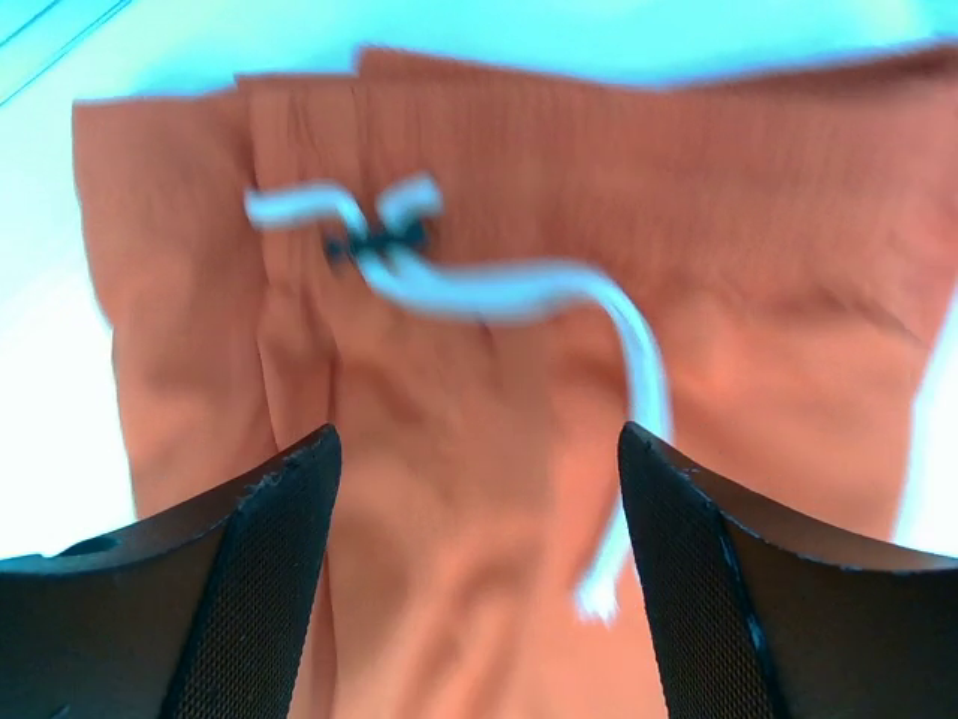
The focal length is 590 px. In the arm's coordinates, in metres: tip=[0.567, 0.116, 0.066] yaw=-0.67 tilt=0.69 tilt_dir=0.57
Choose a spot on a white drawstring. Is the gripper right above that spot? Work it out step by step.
White drawstring: at (530, 291)
Spot straight below the gripper: (442, 394)
Error right in the picture: about 0.027 m
Error up in the picture: about 0.033 m
Picture right, in the arm's axes = (cos(yaw), sin(yaw)) = (cos(-0.67), sin(-0.67)) = (0.784, -0.621)
Picture up, in the arm's axes = (-sin(yaw), cos(yaw)) = (0.621, 0.784)
Move = error right * picture right + error up * picture up = 0.027 * (0.784, -0.621) + 0.033 * (0.621, 0.784) = (0.042, 0.009) m
Goal = tip + move = (0.567, 0.116) + (0.042, 0.009) = (0.609, 0.125) m
Length of the move = sqrt(0.042^2 + 0.009^2) = 0.043 m
Lined up (within 0.02 m)? 0.043 >= 0.02, so no
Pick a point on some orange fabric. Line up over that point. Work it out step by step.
Orange fabric: at (770, 216)
Spot straight below the gripper: (442, 394)
Error right in the picture: about 0.105 m
Error up in the picture: about 0.055 m
Picture right, in the arm's axes = (cos(yaw), sin(yaw)) = (cos(-0.67), sin(-0.67)) = (0.784, -0.621)
Picture up, in the arm's axes = (-sin(yaw), cos(yaw)) = (0.621, 0.784)
Move = error right * picture right + error up * picture up = 0.105 * (0.784, -0.621) + 0.055 * (0.621, 0.784) = (0.116, -0.022) m
Goal = tip + move = (0.567, 0.116) + (0.116, -0.022) = (0.683, 0.094) m
Length of the move = sqrt(0.116^2 + (-0.022)^2) = 0.118 m
Lined up before the move (within 0.02 m)? 0.118 >= 0.02, so no
